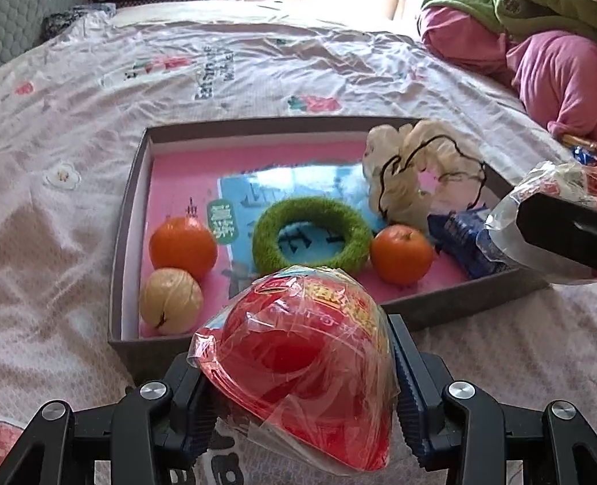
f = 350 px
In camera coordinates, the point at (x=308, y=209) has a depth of 23 cm.
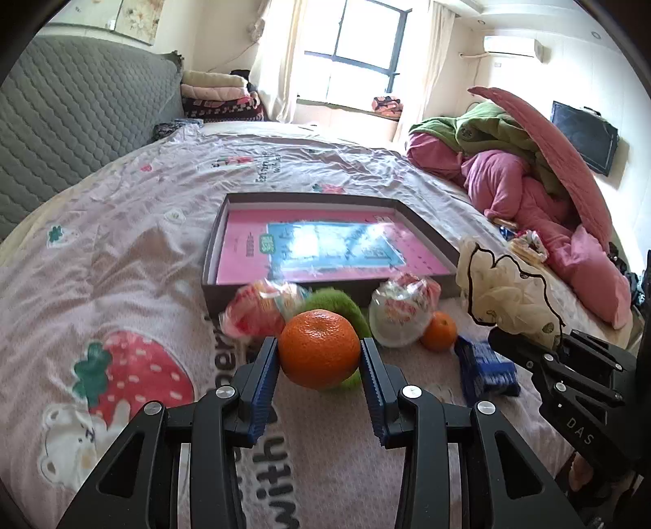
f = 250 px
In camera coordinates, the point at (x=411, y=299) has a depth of 19 cm.
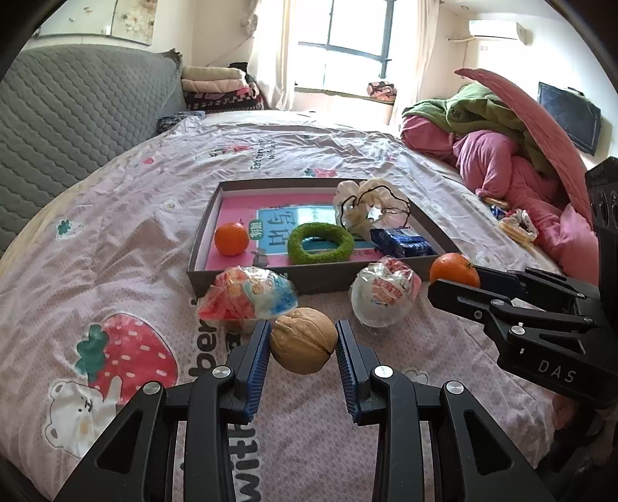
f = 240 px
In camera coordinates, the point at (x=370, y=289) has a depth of 18 cm.
